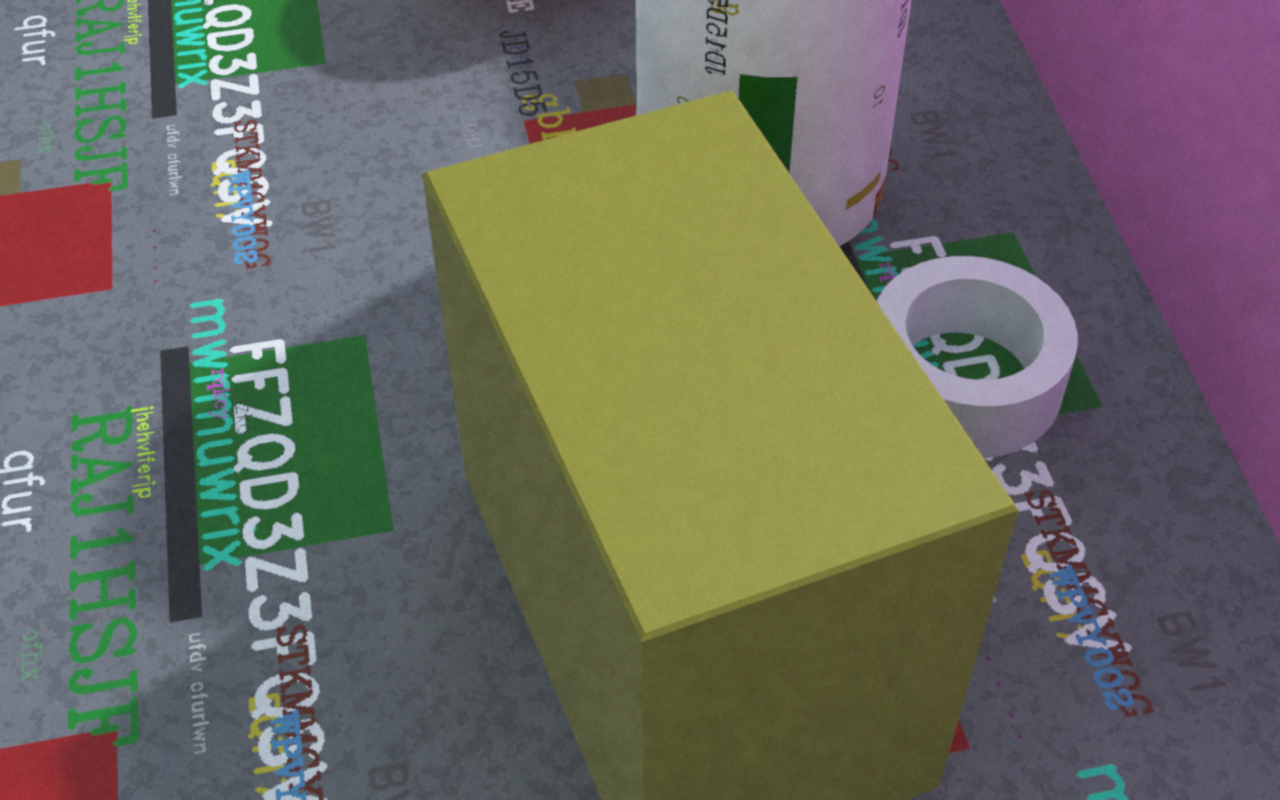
Query: Along the viewing direction, how far away is the box near <711, 466>?
A) 183 millimetres B) 261 millimetres
Result: B)
Query: What depth would a depth sensor at the camera report for the point at <600, 234>?
A) 156 millimetres B) 295 millimetres C) 82 millimetres
Result: B)
Query: Need depth of the point at <211, 198> from the camera.
A) 440 millimetres B) 265 millimetres
Result: A)
Query: Give me the depth of the point at <848, 425>.
A) 155 millimetres B) 90 millimetres C) 266 millimetres
Result: C)
Query: If I'm looking through this camera, how far away is the point at <791, 330>?
A) 280 millimetres B) 526 millimetres
Result: A)
Query: how far the box near <711, 466> from the point at <848, 425>
Result: 24 millimetres
Query: At what distance from the camera does the point at <541, 206> appear?
A) 439 millimetres B) 300 millimetres
Result: B)
